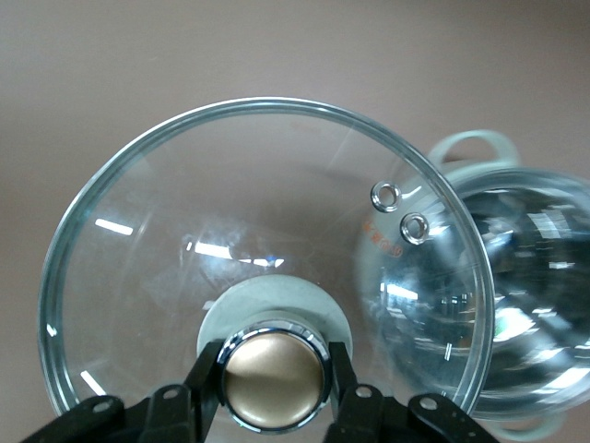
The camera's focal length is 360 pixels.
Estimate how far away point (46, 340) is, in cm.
17.0
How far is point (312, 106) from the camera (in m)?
0.171
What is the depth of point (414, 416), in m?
0.104
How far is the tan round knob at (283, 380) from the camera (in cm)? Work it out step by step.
Physical span ≈ 3.7 cm
Edges: (223, 380), (324, 380)
Span in the image = 324 − 223 = 101 px
Depth = focal length × physical span / span in the image = 360 × 3.7 / 101 = 13.2 cm
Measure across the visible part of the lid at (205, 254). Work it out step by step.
Physical span ≈ 21.4 cm
Edges: (47, 255), (484, 254)
Span in the image = √((484 − 47)² + (255 − 254)²) = 437 px
